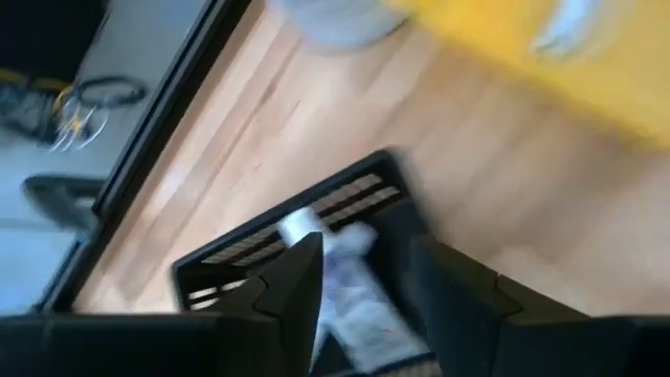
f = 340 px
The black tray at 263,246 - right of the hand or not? No.
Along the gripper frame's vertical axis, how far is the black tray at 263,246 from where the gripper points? The gripper's vertical error to the black tray at 263,246, expressed in its own frame, is 45 mm down.
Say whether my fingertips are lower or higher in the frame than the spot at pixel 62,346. In the frame, the fingertips appear higher than the spot at pixel 62,346.
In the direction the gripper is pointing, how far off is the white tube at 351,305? The forward distance from the fingertips along the gripper's axis to the white tube at 351,305 is 44 mm.
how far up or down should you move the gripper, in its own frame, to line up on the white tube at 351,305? From the hand camera's perspective, the white tube at 351,305 is offset from the gripper centerline by 56 mm down.
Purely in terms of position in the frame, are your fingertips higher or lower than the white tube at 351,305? In the frame, the fingertips appear higher than the white tube at 351,305.
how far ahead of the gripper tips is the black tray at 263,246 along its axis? Measured along the approach axis, the fingertips are short of the black tray at 263,246 by 83 mm.
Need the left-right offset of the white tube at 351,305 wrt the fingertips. Relative to the jaws, the side-to-side position of the white tube at 351,305 is 4 mm to the left.
